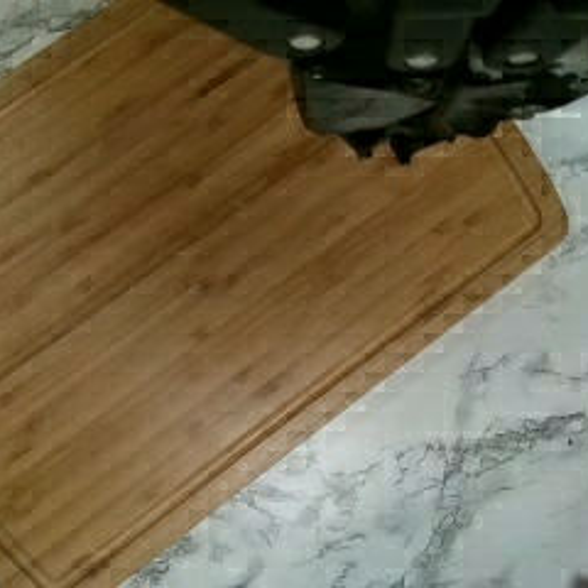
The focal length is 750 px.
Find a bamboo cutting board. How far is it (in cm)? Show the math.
Location: (172, 305)
Edges: (26, 64), (311, 432)
Span in the image = sqrt((311 - 26)^2 + (432 - 64)^2) = 465 px
Actual span ≈ 29.2 cm
Depth = focal length * actual span / span in the image = 750 * 29.2 / 465 = 47.1 cm
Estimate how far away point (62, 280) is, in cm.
45.9
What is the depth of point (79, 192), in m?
0.469
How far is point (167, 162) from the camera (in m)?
0.472
